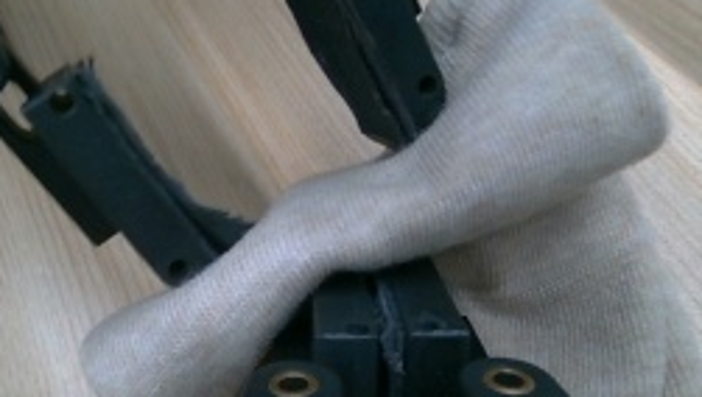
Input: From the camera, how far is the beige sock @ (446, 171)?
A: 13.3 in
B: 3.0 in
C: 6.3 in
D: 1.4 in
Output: B
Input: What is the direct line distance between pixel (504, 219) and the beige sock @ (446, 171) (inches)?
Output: 0.4 in.
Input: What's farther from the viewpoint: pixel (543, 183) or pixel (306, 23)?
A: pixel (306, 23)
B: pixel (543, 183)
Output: A
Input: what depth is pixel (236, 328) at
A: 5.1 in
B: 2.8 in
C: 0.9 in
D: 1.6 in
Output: B
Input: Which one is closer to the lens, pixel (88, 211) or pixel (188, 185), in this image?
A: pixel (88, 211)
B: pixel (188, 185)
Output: A
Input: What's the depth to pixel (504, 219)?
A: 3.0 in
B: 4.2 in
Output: A
